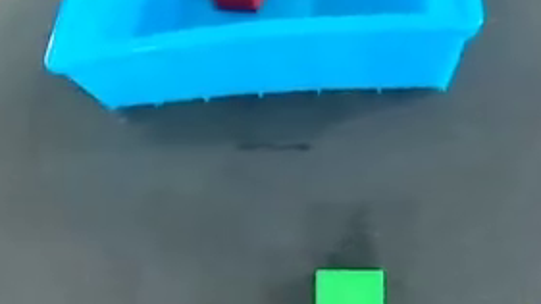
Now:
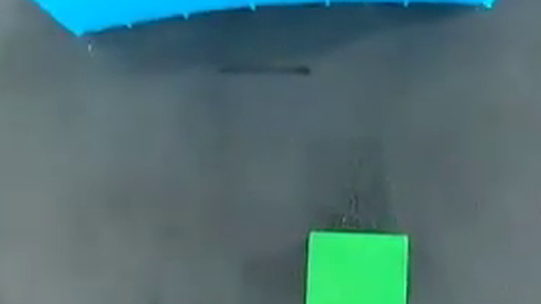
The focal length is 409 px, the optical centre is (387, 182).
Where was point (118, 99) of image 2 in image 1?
[155, 166]
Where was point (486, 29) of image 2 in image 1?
[449, 104]
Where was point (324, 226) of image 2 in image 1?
[325, 265]
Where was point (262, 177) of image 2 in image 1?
[277, 230]
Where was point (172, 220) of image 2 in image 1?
[209, 263]
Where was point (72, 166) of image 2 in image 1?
[118, 220]
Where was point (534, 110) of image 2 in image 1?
[477, 172]
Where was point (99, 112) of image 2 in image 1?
[139, 177]
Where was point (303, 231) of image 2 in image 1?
[306, 269]
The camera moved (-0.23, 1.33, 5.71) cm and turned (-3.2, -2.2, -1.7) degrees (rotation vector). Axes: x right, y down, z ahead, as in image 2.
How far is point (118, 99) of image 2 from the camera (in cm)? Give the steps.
Match in image 1: (155, 166)
Lens distortion: too large to triangulate
Depth by eye ≈ 15.2 cm
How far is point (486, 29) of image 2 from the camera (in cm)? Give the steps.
Match in image 1: (449, 104)
Lens distortion: too large to triangulate
Depth by eye ≈ 16.2 cm
